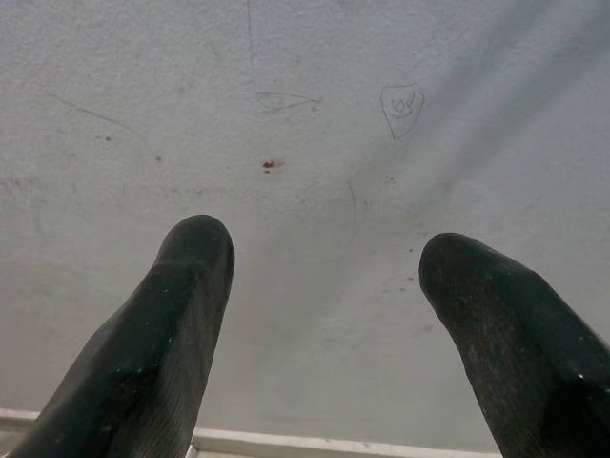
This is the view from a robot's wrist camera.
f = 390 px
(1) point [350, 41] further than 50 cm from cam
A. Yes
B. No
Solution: B
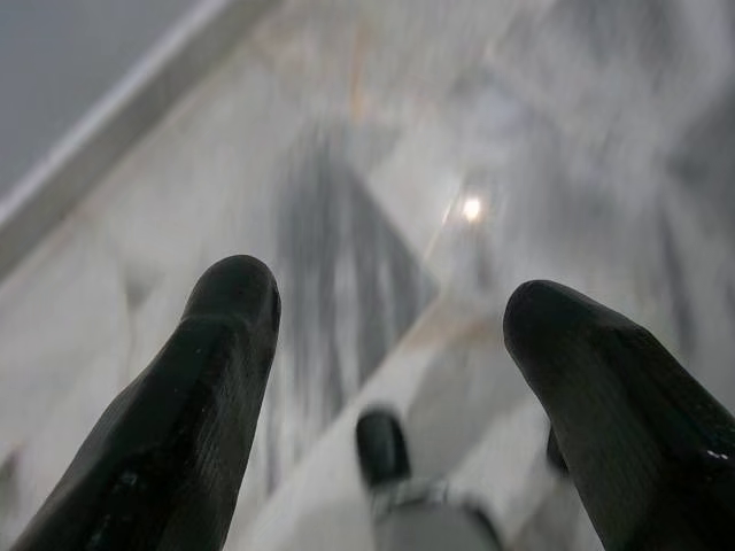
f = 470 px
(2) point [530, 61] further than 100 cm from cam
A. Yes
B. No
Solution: B
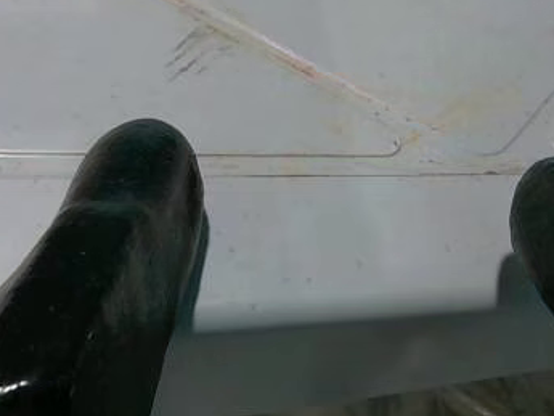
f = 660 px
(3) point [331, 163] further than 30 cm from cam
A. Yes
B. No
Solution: B
